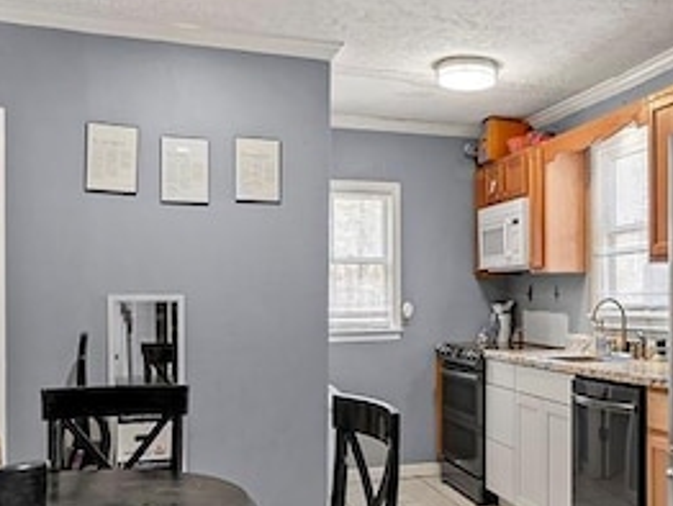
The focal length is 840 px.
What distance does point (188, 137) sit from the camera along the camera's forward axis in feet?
13.8

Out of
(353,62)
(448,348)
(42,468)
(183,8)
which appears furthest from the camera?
(448,348)

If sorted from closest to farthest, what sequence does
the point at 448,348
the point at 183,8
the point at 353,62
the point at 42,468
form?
the point at 42,468 < the point at 183,8 < the point at 353,62 < the point at 448,348

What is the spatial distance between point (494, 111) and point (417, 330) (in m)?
1.63

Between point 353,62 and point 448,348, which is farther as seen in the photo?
point 448,348

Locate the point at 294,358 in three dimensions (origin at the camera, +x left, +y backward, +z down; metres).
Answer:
(0.20, -4.20, 0.53)

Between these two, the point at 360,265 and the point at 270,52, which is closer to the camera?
the point at 270,52

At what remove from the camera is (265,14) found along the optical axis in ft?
13.0

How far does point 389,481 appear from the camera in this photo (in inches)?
76.8

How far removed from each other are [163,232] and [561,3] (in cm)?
208

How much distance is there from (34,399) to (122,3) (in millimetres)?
1764

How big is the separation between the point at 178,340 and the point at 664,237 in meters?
2.36

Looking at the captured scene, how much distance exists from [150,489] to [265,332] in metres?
2.01

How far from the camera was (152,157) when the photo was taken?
4.16m

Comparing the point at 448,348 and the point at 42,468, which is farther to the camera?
the point at 448,348

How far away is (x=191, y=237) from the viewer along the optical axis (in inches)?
164

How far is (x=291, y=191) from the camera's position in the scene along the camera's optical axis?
425 centimetres

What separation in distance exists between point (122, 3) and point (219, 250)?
112cm

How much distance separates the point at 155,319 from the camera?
13.4ft

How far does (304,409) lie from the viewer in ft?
13.7

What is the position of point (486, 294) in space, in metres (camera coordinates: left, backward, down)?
(-1.14, -6.25, 0.32)

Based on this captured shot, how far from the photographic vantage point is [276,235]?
4.23 m

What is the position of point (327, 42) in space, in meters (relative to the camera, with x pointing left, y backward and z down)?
(0.02, -4.29, -0.99)
